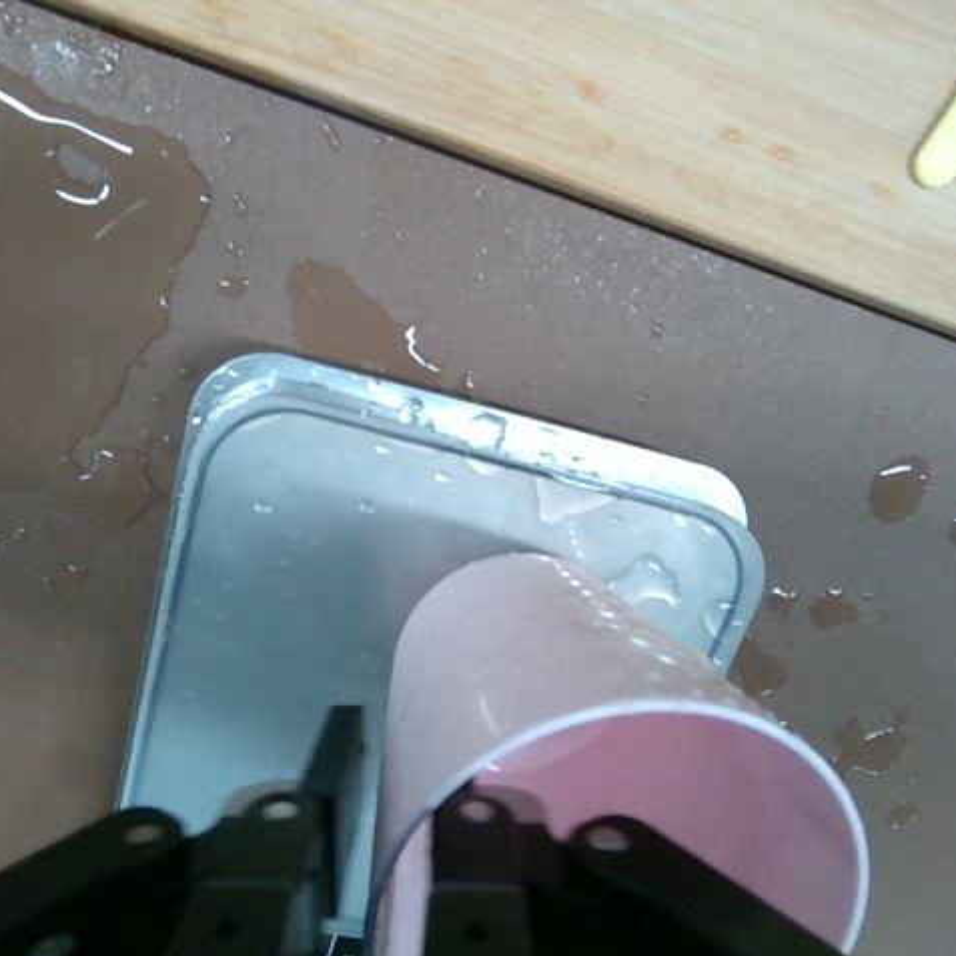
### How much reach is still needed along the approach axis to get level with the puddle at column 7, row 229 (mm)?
33 millimeters.

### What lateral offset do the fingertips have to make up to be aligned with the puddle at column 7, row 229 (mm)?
Best guess: 96 millimeters to the left.

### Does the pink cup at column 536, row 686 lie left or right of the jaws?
I'd say right.

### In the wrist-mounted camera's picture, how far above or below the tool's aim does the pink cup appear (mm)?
35 millimeters up relative to the gripper axis.

